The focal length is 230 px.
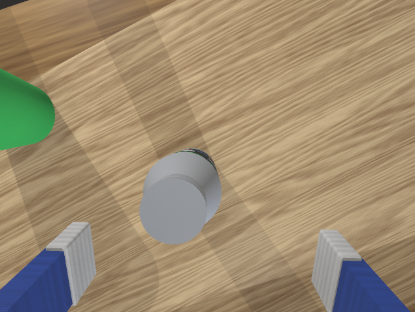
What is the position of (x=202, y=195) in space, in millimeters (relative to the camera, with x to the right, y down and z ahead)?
(-2, 17, 102)

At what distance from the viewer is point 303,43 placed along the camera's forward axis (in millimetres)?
219

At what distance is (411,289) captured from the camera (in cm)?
23.6

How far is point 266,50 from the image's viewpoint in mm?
219

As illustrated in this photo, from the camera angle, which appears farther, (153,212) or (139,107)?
(139,107)

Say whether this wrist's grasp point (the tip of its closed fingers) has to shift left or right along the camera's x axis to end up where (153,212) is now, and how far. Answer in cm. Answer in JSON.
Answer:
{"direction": "left", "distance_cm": 2.2}

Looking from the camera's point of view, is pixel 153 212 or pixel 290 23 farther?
pixel 290 23

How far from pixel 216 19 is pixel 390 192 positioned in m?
0.238

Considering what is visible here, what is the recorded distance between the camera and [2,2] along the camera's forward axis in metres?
0.581

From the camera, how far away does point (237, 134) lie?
225mm

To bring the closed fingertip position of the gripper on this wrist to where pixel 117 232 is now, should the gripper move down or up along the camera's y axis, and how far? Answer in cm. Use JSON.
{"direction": "down", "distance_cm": 3.9}

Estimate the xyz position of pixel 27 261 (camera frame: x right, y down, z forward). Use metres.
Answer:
(-0.181, 0.106, 0.233)

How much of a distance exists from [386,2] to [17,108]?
12.96 inches

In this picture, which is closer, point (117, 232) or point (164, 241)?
point (164, 241)

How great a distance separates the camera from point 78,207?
0.752 feet

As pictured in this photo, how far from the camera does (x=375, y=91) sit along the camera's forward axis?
0.222 metres

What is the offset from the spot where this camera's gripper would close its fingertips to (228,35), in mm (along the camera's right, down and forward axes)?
(21, -151, 128)

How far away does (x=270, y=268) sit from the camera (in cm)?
23.4

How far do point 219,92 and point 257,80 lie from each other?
0.038 meters

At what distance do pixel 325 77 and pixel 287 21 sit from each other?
63 mm

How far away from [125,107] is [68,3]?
10.9 cm

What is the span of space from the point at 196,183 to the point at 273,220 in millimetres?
149

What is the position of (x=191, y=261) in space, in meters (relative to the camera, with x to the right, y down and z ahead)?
(-0.017, 0.106, 0.233)

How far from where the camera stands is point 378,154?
226 mm

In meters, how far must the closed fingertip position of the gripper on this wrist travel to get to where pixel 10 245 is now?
0.248
